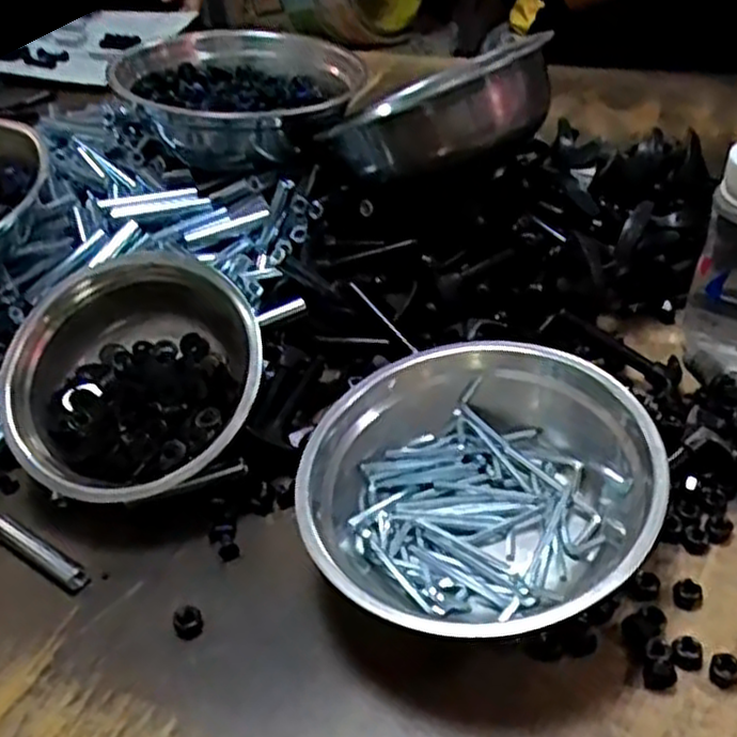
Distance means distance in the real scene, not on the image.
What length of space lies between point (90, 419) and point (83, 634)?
6.18 inches

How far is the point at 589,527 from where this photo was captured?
1.625ft

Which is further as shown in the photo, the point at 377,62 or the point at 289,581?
the point at 377,62

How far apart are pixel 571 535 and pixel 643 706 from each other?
10.3cm

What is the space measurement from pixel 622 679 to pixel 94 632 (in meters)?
0.32

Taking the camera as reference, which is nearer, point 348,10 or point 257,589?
point 257,589

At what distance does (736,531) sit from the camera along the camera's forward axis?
0.51m

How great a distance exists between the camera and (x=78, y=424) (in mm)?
584

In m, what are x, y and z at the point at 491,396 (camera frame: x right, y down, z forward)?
(0.084, 0.019, 0.552)

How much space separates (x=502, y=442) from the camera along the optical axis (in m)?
0.55

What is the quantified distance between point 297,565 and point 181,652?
8.6cm

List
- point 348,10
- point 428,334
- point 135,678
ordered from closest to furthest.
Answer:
1. point 135,678
2. point 428,334
3. point 348,10

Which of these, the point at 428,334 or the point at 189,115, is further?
the point at 189,115

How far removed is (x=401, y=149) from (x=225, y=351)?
0.23m

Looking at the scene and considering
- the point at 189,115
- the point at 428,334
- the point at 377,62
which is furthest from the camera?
the point at 377,62

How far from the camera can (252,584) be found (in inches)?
20.35

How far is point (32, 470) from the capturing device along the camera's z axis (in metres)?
0.57

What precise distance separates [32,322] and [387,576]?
1.033ft

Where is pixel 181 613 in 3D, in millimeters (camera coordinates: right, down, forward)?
(-117, 152, 502)

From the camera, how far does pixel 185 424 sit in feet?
1.93

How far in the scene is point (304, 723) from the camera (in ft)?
1.46

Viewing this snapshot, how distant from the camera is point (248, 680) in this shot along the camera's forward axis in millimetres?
469

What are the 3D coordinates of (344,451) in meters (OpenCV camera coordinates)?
(-0.016, 0.054, 0.529)
